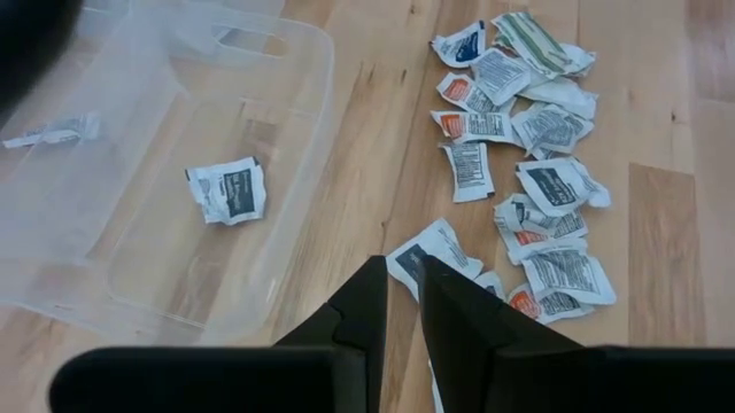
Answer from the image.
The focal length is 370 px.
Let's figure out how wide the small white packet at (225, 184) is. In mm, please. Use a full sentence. A grasp on the small white packet at (225, 184) requires a jaw opening of about 48 mm.
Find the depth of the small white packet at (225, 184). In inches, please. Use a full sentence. The camera is separated from the small white packet at (225, 184) by 10.6 in.
